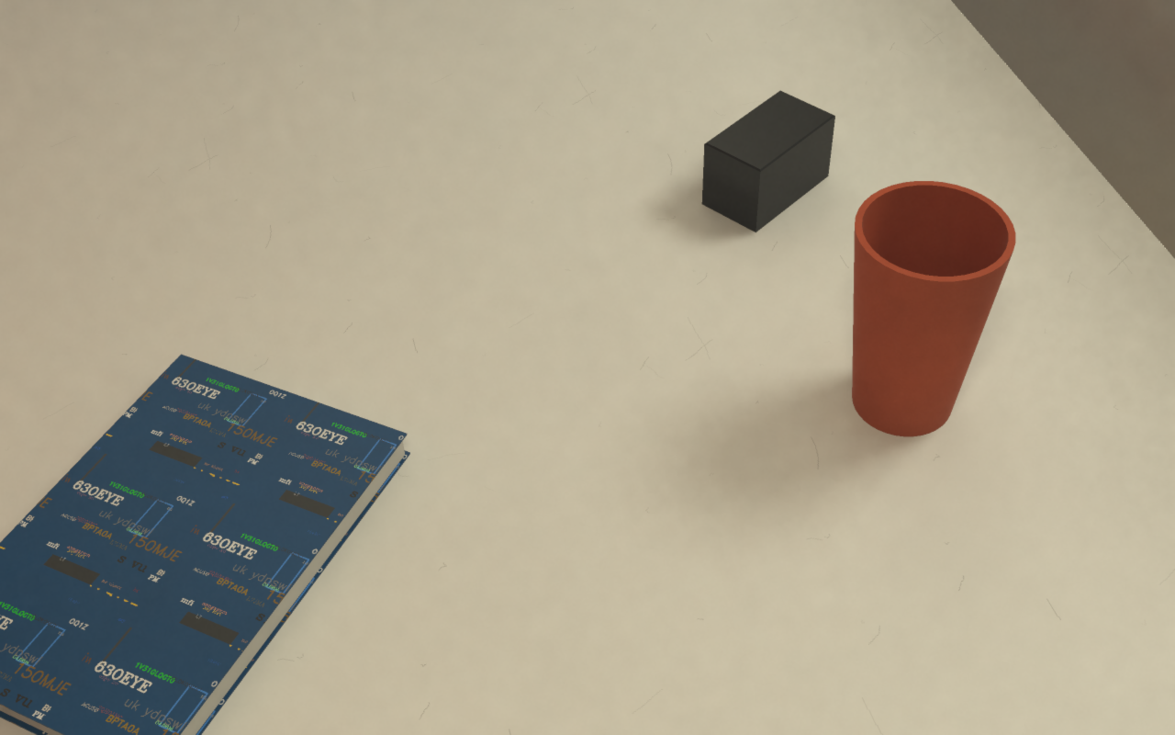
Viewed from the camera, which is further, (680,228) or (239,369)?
(680,228)

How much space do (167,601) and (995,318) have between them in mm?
405

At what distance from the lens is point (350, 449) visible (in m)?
0.61

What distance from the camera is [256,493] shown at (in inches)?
23.44

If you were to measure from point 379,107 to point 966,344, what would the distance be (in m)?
0.40

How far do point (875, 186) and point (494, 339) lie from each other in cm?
23.2

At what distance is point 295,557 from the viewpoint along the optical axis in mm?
571

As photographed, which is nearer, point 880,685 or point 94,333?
point 880,685

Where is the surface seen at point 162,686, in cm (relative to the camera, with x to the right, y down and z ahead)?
(-16.1, 12.1, 52.9)

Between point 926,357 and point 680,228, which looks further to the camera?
point 680,228

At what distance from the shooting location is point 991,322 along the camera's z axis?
2.224ft

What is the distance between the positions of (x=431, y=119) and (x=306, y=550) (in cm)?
32.6

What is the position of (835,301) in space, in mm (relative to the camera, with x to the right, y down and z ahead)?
(124, -33, 692)

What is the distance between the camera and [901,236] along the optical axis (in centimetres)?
60.8

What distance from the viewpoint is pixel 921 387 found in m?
0.60

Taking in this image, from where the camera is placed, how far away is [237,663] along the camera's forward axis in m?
0.54

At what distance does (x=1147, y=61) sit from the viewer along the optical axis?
2.872 feet
